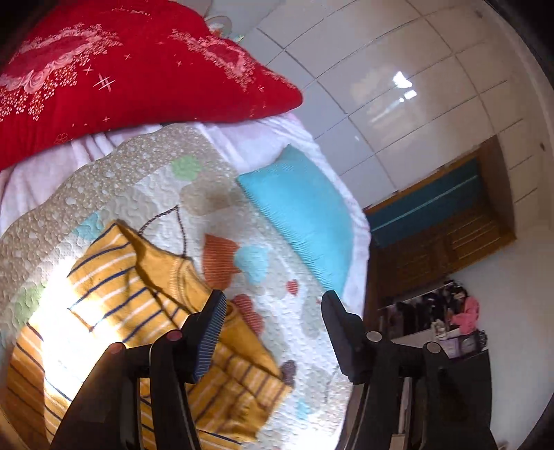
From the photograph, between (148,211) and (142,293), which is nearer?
(142,293)

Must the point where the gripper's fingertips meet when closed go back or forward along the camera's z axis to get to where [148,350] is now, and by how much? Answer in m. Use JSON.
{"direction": "back", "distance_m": 0.066}

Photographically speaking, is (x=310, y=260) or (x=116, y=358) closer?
(x=116, y=358)

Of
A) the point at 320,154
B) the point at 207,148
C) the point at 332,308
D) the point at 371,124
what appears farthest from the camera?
the point at 371,124

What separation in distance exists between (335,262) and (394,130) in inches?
64.47

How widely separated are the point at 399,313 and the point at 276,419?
85.30 inches

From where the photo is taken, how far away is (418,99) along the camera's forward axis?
120.6cm

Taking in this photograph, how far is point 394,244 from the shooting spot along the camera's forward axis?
117.31 inches

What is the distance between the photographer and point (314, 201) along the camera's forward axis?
53.3 cm

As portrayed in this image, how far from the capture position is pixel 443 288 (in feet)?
5.506

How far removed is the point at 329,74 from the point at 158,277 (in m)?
1.947

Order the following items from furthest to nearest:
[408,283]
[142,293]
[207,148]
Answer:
[408,283] → [207,148] → [142,293]

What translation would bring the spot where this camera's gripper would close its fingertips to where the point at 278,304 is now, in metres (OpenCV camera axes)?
(0.009, 0.115, 0.344)

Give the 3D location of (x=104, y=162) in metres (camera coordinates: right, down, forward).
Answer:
(-0.318, -0.142, 0.285)

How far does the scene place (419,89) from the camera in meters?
1.141

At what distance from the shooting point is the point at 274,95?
0.709m

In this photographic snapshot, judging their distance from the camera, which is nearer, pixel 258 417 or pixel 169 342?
pixel 169 342

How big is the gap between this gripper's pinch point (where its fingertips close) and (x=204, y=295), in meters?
0.267

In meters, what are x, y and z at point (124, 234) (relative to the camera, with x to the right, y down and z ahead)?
(-0.243, -0.007, 0.286)

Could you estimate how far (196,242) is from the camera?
0.396 metres

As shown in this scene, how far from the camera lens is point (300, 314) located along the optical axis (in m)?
0.497

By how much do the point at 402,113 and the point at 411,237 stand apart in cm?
205.4

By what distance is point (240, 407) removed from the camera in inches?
10.91

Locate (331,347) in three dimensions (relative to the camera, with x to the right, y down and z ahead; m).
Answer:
(0.162, 0.301, 0.520)

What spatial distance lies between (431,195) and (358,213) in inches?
86.78

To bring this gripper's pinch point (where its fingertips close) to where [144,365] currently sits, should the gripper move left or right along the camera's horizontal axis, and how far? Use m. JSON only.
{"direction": "left", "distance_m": 0.048}

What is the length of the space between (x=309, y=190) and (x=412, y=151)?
1.666 meters
